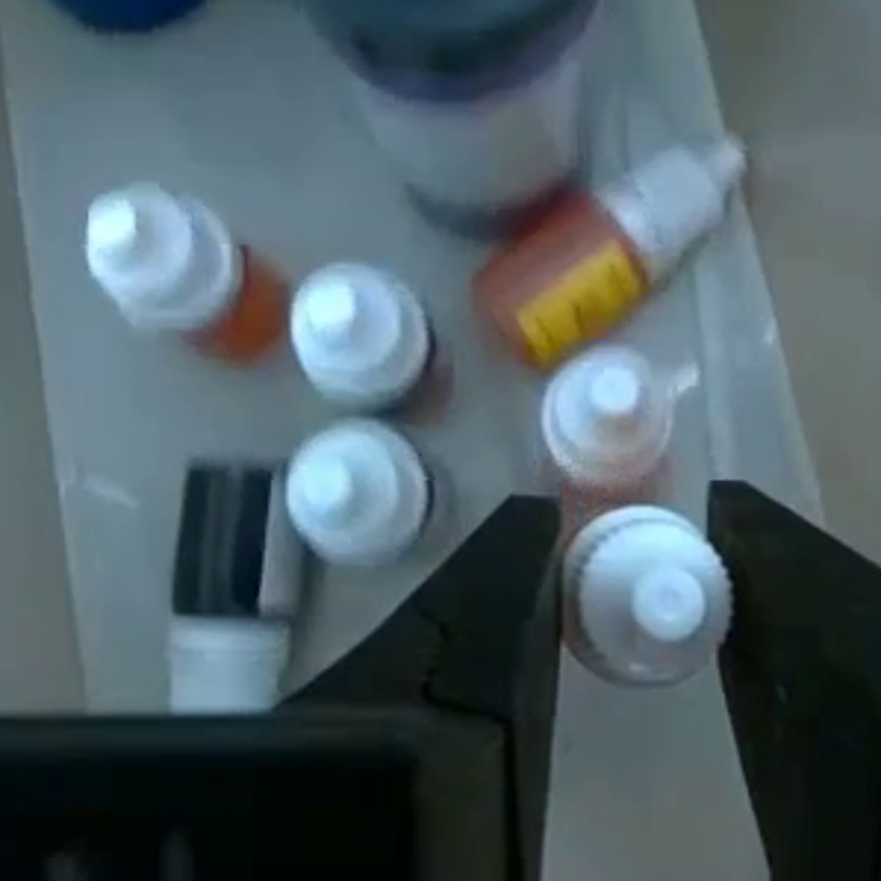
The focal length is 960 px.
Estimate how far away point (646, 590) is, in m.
0.086
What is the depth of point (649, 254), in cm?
14.9
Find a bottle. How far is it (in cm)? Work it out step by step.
Position in the image: (558, 287)
Edge pixels: (584, 198), (650, 285)
Size in pixels = sqrt((650 - 584)**2 + (285 - 198)**2) = 109 px
True size ~ 1.7 cm
Depth = focal length * true size / size in pixels = 960 * 1.7 / 109 = 15.0 cm
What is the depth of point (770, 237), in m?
0.159
